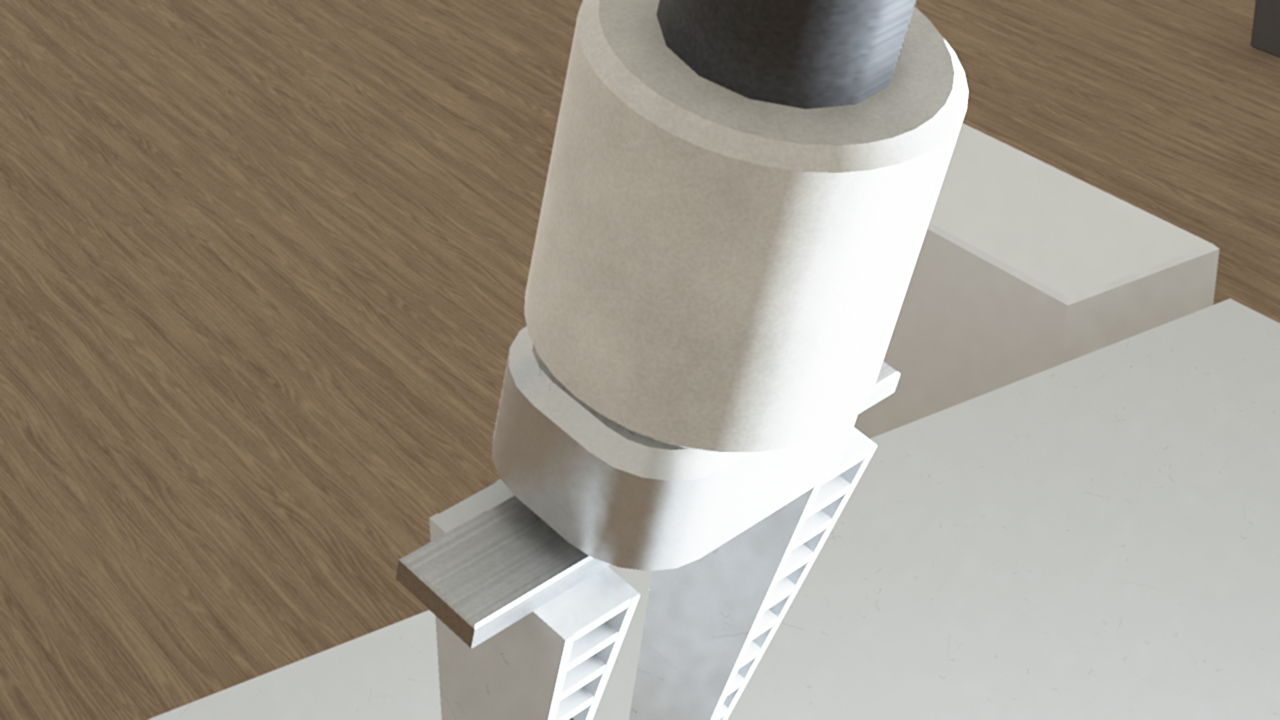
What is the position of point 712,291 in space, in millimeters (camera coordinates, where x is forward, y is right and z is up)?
(354, 12, 11)

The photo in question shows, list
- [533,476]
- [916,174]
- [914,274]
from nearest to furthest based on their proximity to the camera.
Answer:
[916,174], [533,476], [914,274]

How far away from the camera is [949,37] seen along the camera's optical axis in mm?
3719

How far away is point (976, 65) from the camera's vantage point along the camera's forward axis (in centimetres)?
360.7

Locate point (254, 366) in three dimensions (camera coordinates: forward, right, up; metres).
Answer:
(2.791, -0.487, -0.008)

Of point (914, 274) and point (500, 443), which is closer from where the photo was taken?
point (500, 443)

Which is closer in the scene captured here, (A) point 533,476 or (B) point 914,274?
(A) point 533,476

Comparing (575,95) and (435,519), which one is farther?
(435,519)

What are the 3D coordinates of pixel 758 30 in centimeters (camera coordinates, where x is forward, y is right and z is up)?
(33.7, 1.8, 5.0)

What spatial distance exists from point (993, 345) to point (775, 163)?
147.7cm

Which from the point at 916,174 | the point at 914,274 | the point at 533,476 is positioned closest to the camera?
the point at 916,174

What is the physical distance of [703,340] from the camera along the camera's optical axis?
360mm

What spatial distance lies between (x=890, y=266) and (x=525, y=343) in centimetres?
7.1

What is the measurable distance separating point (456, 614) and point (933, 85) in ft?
0.399

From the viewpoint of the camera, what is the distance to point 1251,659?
1106 millimetres

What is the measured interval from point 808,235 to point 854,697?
76.8cm

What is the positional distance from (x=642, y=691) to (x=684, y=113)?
198mm

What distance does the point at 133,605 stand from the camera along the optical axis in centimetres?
234.5

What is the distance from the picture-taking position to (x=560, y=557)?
0.397 m

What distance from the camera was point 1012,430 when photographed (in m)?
1.303

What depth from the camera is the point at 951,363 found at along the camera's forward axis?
1.846 meters

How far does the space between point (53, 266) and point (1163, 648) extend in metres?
2.233

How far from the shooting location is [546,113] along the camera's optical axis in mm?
3479
